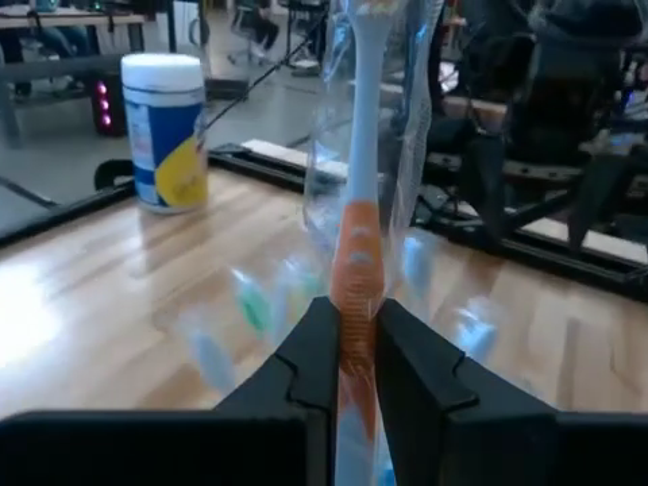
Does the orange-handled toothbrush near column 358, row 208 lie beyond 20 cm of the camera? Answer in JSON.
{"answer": false}

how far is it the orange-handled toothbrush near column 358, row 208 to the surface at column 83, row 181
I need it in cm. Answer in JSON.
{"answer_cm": 302.3}

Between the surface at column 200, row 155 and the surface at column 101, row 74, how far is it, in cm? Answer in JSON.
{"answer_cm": 314.7}

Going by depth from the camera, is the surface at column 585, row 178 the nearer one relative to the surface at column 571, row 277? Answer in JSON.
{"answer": true}

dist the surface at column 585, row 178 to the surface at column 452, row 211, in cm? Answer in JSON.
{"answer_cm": 36.9}

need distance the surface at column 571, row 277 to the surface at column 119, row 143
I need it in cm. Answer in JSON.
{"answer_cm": 340.6}

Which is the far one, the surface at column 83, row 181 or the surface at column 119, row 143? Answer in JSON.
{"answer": "surface at column 119, row 143"}

